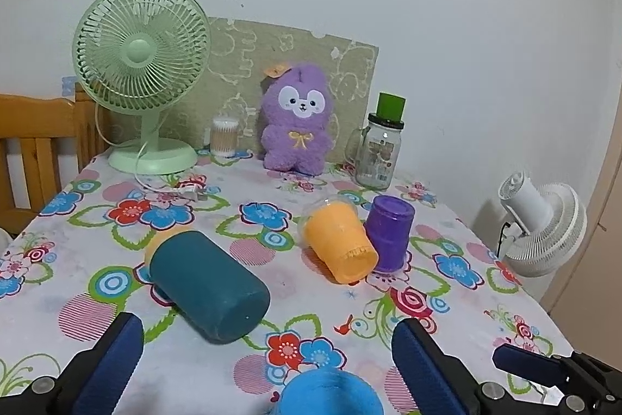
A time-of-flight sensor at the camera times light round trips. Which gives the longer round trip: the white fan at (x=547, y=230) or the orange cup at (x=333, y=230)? the white fan
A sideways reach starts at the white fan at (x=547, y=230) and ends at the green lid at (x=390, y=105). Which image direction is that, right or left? left
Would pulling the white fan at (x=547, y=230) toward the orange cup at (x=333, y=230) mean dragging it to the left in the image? yes
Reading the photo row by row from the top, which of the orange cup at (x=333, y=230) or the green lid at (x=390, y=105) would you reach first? the green lid
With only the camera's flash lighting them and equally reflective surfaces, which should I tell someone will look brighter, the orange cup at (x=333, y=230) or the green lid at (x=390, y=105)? the orange cup
